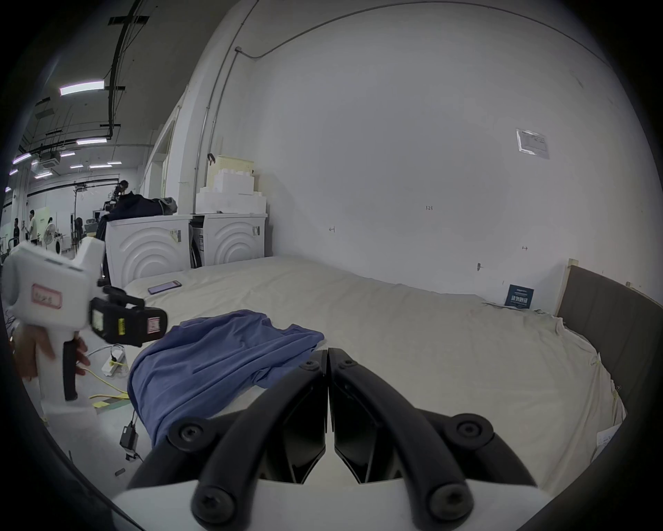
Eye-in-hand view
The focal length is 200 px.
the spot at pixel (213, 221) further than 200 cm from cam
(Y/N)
N
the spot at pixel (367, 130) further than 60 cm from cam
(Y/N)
Y
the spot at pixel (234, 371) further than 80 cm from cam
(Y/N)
N
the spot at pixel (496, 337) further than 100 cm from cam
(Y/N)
N
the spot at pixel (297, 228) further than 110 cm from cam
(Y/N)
Y
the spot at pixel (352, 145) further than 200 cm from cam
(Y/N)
N
